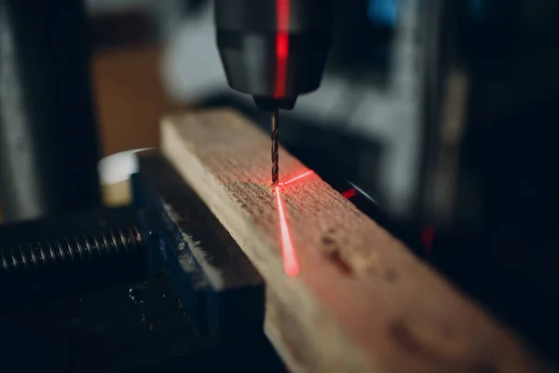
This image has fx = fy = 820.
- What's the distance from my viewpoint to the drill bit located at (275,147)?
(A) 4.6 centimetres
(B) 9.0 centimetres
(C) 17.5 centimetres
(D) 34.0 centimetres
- D
